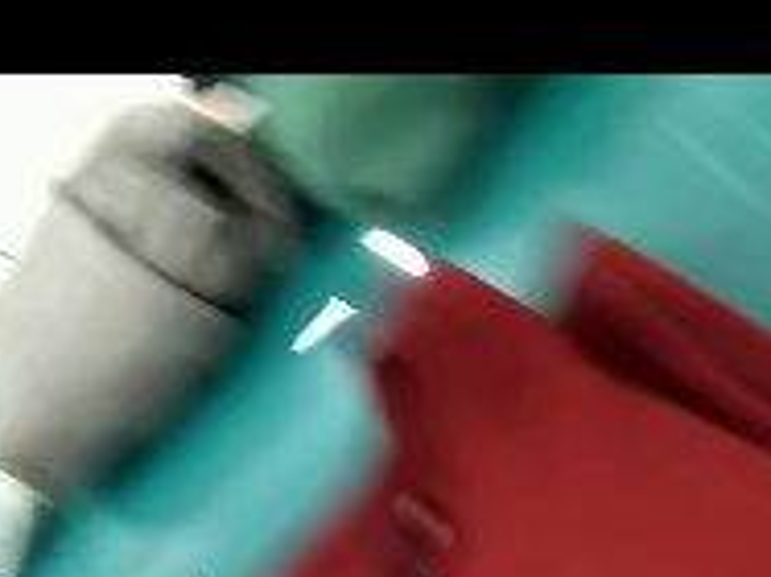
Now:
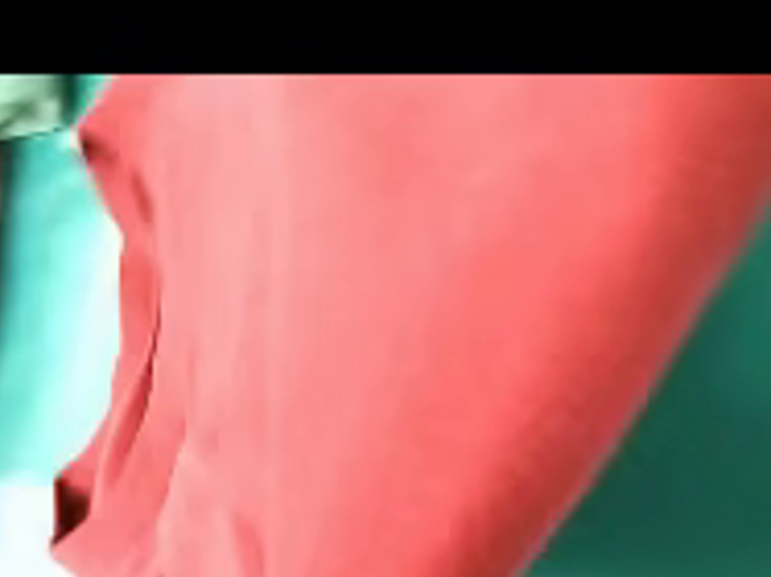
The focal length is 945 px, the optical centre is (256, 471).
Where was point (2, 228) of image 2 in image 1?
[283, 283]
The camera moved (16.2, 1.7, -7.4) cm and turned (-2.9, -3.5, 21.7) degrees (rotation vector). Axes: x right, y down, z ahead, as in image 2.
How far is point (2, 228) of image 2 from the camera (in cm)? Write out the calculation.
Same point in image 1: (283, 283)
Lens distortion: small
Without the rotation = (283, 283) rotated by (2.9, 3.5, -21.7) degrees = (259, 226)
Disparity in x = 259 - 2 = 257 px
Pixels from centre = 259 - 256 = 3 px
Depth = (focal length * move right - pixels from centre * move ahead) / disparity = (945 * 16.2 - 3 * (-7.4)) / 257 = (15309 - (-22.2)) / 257 = 15331.2 / 257 = 59.7 cm
